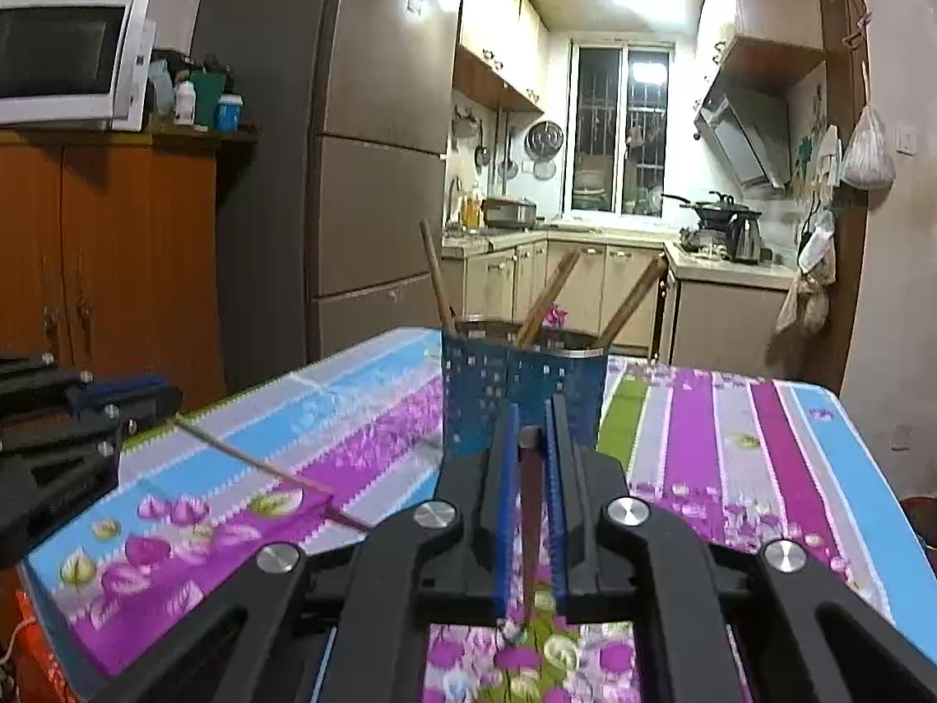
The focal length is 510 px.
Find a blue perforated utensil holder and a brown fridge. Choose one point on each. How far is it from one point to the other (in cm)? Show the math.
Blue perforated utensil holder: at (485, 372), depth: about 42.2 cm
Brown fridge: at (334, 34), depth: about 91.1 cm
Gap in the image plane: about 72.6 cm
Depth gap = 91.1 - 42.2 = 48.9 cm
Straight-line distance = sqrt(gap in the image plane^2 + depth gap^2) = sqrt(72.6^2 + 48.9^2) = 87.5 cm
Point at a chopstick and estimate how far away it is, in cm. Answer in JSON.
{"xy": [334, 513], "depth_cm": 37.2}
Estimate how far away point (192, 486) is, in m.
0.362
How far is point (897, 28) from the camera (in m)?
1.156
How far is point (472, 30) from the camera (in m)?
2.051
